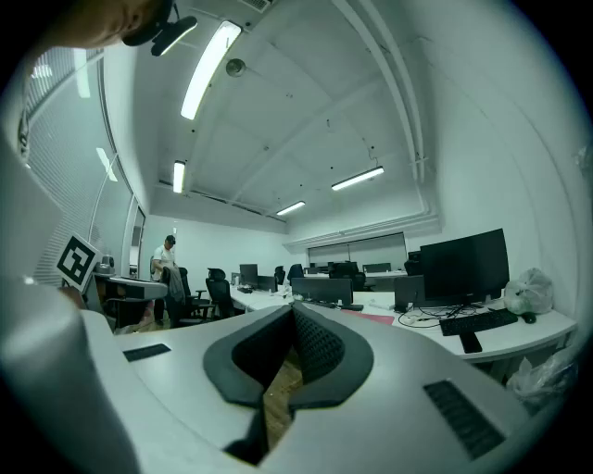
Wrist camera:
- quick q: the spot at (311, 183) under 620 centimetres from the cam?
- yes
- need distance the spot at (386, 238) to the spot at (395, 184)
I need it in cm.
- roughly 155.6 centimetres
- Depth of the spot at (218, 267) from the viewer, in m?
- roughly 4.003 metres
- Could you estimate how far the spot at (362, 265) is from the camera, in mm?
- roughly 3900 millimetres
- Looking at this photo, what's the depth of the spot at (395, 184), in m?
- roughly 3.342 metres
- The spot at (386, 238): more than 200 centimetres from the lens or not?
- yes
